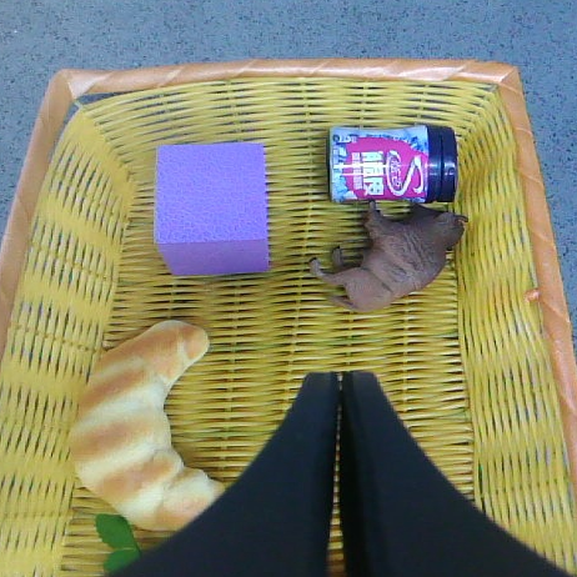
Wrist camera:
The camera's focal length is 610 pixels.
In OpenGL-style texture coordinates with v = 0 at the bottom of the image, which has the smaller v, the purple block seen at 211,201 or the croissant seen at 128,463? Format: JSON
Answer:
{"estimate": "the croissant"}
Stitching this image onto the right end of a panorama, would the yellow basket seen at 472,360 sit nearer the stitch line than the far edge? Format: JSON
Answer:
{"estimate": "no"}
